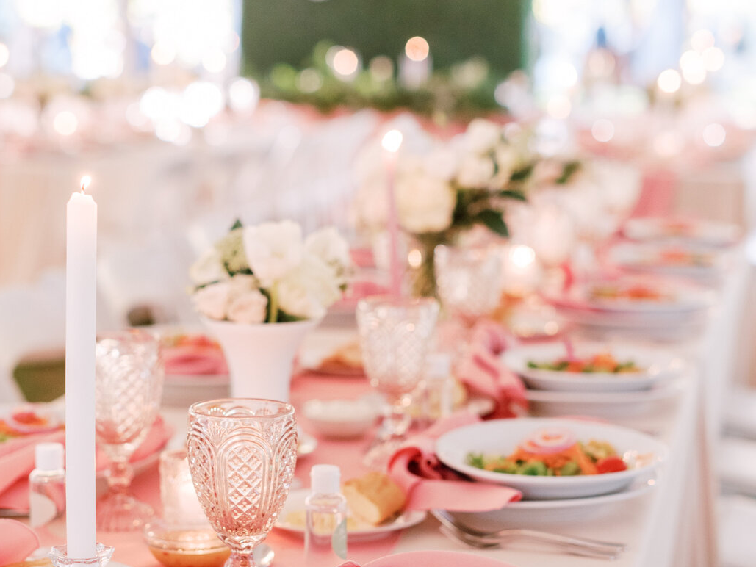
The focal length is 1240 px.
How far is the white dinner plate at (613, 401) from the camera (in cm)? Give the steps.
Opposite edges: (530, 407), (676, 398)
Real size ≈ 20.5 cm
Size in the image = sqrt((676 - 530)^2 + (407 - 398)^2) = 146 px
Distance = focal length * real size / size in the image = 1240 * 20.5 / 146 = 174.1 cm
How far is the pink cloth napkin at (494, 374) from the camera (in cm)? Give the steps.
Opposite edges: (478, 321), (512, 417)
Real size ≈ 14.0 cm
Size in the image = sqrt((512 - 478)^2 + (417 - 321)^2) = 102 px
Distance = focal length * real size / size in the image = 1240 * 14.0 / 102 = 170.2 cm
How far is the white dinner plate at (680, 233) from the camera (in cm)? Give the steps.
Opposite edges: (623, 227), (739, 236)
Real size ≈ 34.2 cm
Size in the image = sqrt((739 - 623)^2 + (236 - 227)^2) = 116 px
Distance = focal length * real size / size in the image = 1240 * 34.2 / 116 = 365.6 cm
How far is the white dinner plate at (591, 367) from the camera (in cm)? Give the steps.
Opposite edges: (503, 362), (681, 362)
Real size ≈ 26.3 cm
Size in the image = 681 - 503 = 178 px
Distance = focal length * real size / size in the image = 1240 * 26.3 / 178 = 183.2 cm
